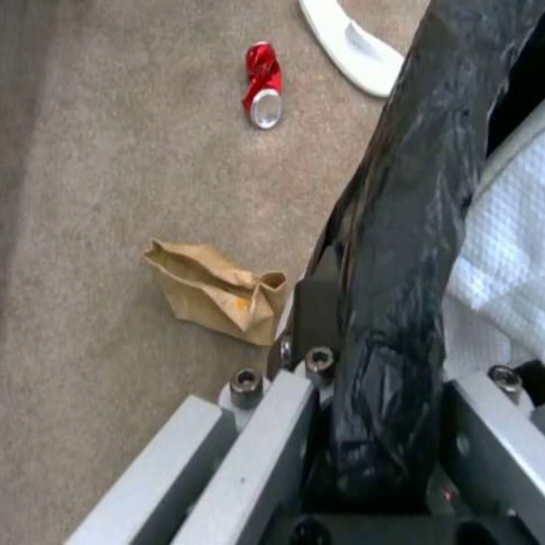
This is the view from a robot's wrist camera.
What's the actual width across the red can?
(a) 5.3cm
(b) 2.2cm
(c) 3.4cm
=> a
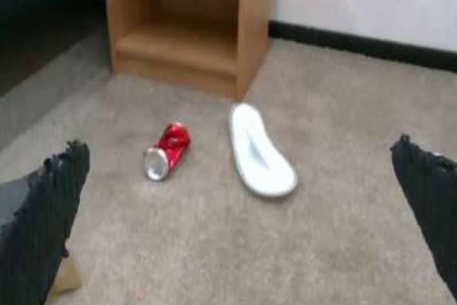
What's the actual width across the white slipper located at [266, 171]?
(a) 13.8cm
(b) 8.7cm
=> b
